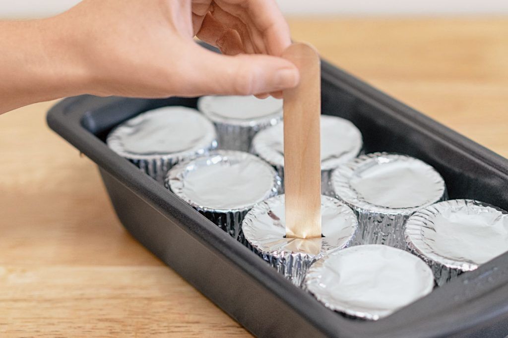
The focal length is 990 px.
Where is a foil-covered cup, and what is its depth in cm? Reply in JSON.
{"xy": [368, 280], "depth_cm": 46.0}
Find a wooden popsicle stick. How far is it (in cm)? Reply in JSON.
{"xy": [303, 145], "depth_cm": 47.6}
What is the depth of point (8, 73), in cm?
48.2
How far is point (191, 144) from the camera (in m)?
0.587
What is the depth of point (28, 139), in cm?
67.0
